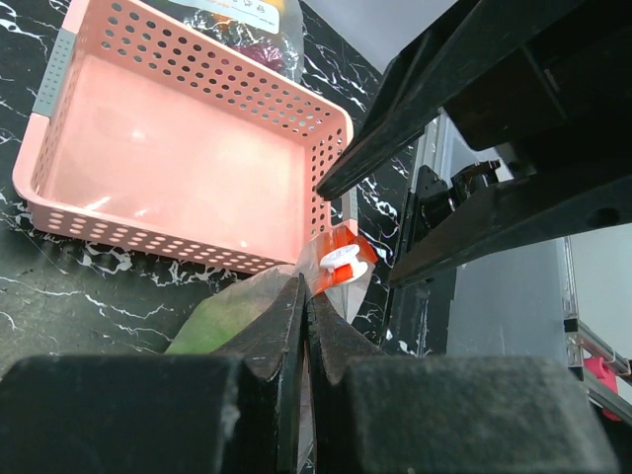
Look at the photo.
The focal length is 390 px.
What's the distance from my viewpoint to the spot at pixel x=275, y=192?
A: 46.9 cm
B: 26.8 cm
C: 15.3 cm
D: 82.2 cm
A
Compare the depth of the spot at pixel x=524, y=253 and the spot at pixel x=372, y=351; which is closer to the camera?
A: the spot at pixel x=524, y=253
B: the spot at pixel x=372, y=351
B
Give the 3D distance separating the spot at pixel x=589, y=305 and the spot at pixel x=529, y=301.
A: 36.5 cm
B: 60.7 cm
B
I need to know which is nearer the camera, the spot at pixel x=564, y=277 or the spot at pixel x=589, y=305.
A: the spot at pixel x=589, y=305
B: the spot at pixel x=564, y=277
B
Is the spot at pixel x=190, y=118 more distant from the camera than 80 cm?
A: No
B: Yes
A
